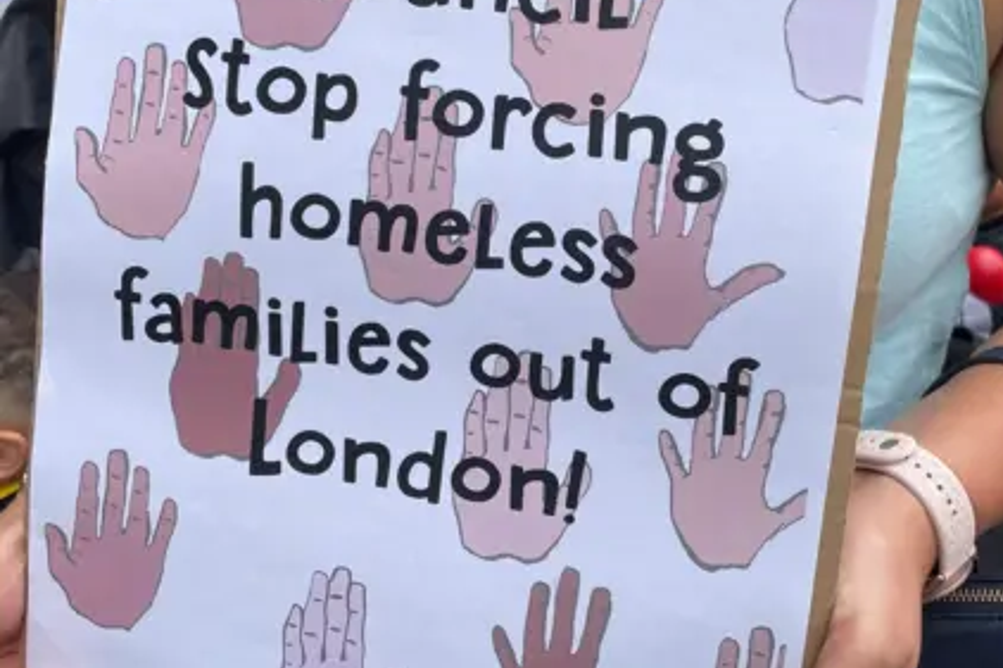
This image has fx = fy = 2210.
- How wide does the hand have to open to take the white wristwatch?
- about 0.7 inches
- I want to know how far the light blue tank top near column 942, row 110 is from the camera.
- about 36.7 inches
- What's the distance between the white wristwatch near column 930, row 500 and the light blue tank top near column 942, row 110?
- about 6.6 inches
